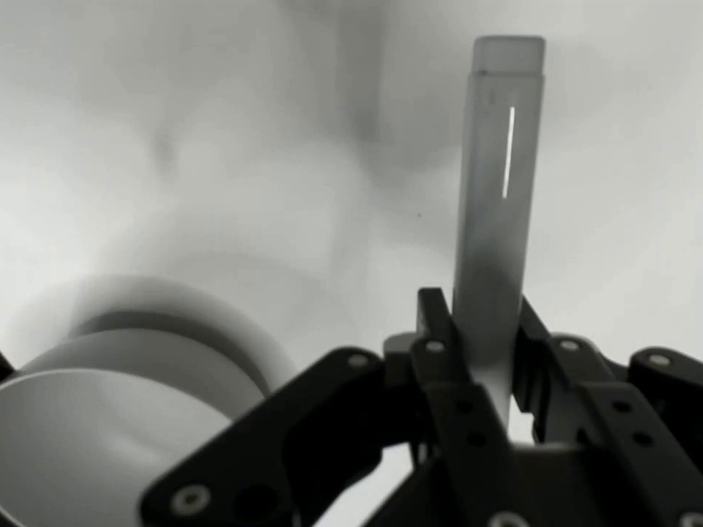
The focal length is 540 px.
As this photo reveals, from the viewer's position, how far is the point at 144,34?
238 mm

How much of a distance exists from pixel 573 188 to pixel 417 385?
18.6 cm

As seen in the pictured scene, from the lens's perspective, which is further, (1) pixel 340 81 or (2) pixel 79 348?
(2) pixel 79 348

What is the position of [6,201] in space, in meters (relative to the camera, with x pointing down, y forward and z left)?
(-0.032, 0.287, 0.180)

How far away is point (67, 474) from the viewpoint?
0.339 metres

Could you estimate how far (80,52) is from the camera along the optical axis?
24.5cm

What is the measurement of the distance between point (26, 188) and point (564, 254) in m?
0.281

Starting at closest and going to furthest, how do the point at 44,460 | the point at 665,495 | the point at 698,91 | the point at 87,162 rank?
the point at 665,495 < the point at 698,91 < the point at 87,162 < the point at 44,460

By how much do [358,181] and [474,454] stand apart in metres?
0.197

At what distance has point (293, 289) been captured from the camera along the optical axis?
0.305m

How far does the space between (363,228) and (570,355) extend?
0.556ft

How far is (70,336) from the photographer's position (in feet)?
1.106

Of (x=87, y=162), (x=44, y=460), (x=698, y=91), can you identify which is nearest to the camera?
(x=698, y=91)

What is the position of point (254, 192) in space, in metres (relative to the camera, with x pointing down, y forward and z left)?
(-0.036, 0.274, 0.049)

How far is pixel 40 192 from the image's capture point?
283mm

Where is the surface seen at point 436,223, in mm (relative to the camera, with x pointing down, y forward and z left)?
(-21, 275, -44)

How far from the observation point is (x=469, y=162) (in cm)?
13.3

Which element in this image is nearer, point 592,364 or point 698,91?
point 592,364

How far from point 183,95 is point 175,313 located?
5.14 inches

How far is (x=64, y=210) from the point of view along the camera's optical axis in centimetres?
28.8

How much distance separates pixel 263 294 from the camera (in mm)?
309

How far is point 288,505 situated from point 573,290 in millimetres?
245

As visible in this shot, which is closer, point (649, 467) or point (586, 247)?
point (649, 467)
